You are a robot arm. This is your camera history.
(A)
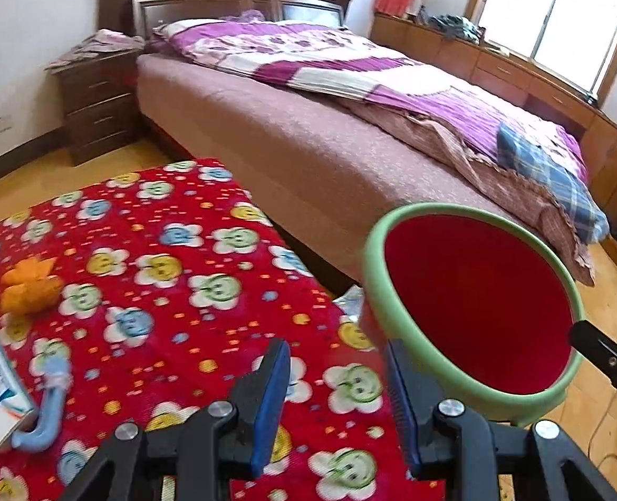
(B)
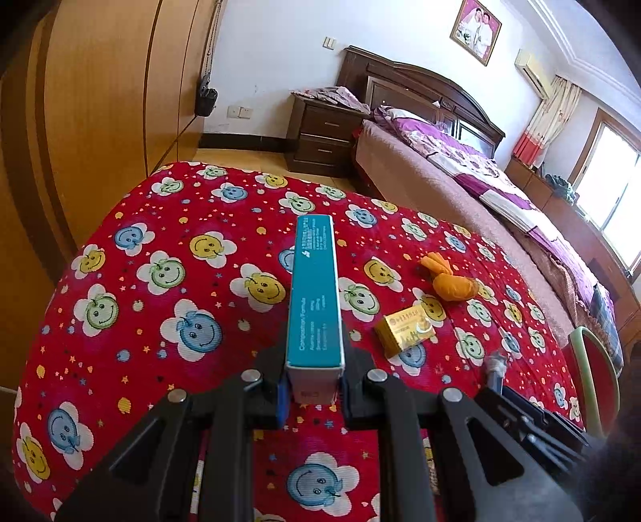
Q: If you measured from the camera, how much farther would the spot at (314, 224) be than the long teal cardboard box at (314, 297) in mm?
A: 33 mm
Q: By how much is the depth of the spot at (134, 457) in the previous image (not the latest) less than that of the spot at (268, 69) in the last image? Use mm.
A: 1199 mm
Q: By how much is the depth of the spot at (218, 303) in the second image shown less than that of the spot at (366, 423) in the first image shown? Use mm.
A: 28 mm
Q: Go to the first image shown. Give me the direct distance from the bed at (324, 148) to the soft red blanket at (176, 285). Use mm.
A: 576 mm
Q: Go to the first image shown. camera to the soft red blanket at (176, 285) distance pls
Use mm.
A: 238 mm
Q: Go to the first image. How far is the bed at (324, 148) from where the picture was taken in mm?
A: 731 mm
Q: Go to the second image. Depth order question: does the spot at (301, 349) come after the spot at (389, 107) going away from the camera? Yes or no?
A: no
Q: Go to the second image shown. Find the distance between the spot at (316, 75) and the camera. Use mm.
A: 1370 mm
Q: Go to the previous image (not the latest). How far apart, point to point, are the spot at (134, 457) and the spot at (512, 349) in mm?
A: 411 mm
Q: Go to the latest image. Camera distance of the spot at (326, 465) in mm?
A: 97 mm
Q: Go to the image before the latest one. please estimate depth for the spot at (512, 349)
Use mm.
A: 333 mm
